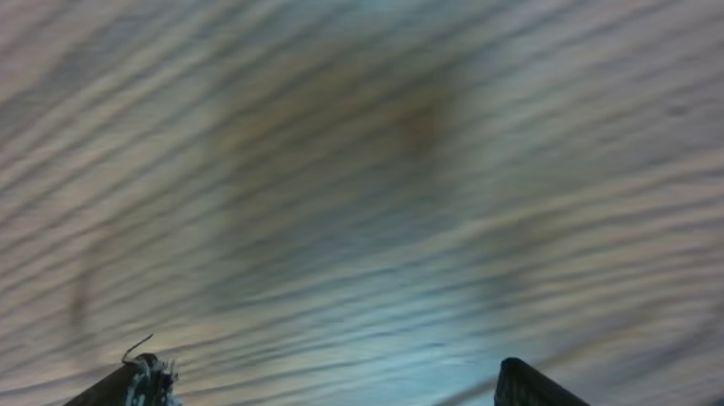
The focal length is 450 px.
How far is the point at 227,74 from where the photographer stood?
0.14 meters

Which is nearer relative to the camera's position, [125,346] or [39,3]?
[39,3]

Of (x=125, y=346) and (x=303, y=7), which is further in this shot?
(x=125, y=346)

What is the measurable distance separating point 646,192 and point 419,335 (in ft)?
0.31

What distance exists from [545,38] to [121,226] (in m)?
0.16

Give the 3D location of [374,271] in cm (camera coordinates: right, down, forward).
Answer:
(0.4, 2.5, 16.3)

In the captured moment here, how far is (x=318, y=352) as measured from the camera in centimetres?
17.4

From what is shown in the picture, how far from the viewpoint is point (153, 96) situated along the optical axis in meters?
0.14

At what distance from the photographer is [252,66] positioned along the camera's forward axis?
0.14m

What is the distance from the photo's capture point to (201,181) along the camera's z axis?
0.15m

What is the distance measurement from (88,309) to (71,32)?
0.338 feet

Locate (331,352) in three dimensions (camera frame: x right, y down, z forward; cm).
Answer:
(-1.2, 5.9, 17.4)

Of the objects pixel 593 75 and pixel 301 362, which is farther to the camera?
pixel 301 362

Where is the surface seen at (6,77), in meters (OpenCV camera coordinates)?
(-0.120, -0.043, 0.144)

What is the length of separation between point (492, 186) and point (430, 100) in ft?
0.12

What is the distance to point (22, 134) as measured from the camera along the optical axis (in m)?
0.15

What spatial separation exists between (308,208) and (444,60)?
66 millimetres

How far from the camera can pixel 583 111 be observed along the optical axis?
5.79 inches

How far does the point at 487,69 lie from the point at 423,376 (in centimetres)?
11.8

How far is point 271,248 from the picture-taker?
0.528 ft

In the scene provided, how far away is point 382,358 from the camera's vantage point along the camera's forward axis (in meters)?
0.17
